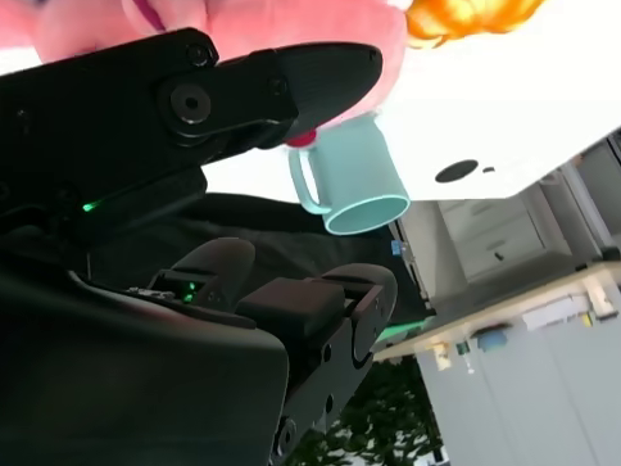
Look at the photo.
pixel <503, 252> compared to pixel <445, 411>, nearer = pixel <503, 252>
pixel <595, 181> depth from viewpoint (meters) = 2.2
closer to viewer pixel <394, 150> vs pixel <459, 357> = pixel <394, 150>
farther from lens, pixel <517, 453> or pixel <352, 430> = pixel <352, 430>
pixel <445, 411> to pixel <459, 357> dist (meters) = 0.3
